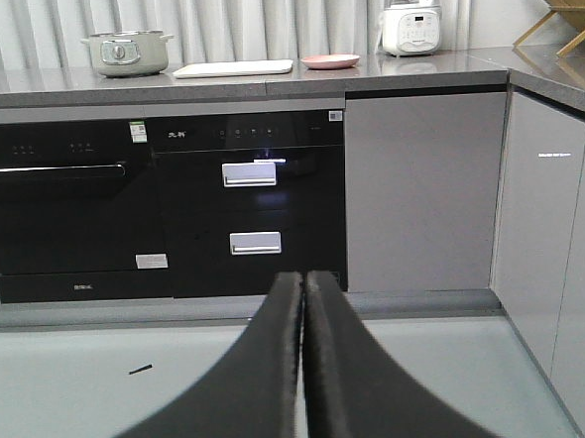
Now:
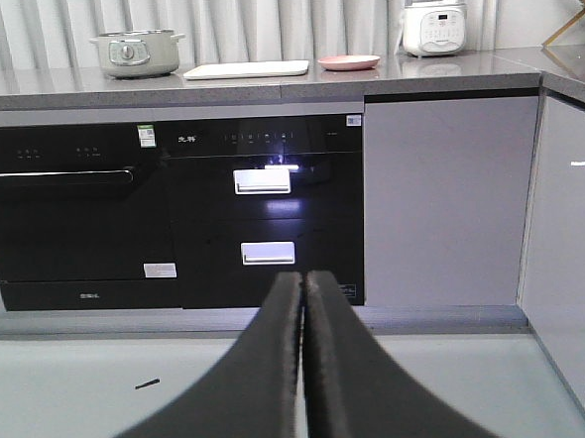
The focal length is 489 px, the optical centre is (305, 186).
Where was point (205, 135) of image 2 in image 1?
[194, 130]
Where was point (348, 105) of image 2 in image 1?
[330, 101]
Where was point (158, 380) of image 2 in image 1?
[150, 365]
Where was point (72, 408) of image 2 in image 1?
[69, 393]
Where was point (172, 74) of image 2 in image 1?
[161, 73]
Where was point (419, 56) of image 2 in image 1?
[398, 56]
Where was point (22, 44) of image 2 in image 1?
[12, 44]
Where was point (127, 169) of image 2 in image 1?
[119, 164]
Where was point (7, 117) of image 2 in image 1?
[2, 114]
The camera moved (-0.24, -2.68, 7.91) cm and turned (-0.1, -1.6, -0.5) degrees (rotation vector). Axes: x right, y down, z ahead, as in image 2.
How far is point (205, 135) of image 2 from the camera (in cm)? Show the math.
In image 1: (194, 130)
Lens distortion: small
Corrected for the turn = (194, 130) rotated by (0.1, 1.6, 0.5) degrees = (209, 129)
Shift in y = 129 - 135 = -6 px, too small to triangulate
Depth ~ 139.6 cm
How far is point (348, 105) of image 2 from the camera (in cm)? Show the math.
In image 1: (330, 101)
Lens distortion: small
Corrected for the turn = (330, 101) rotated by (0.1, 1.6, 0.5) degrees = (344, 100)
Shift in y = 100 - 105 = -5 px, too small to triangulate
Depth ~ 134.5 cm
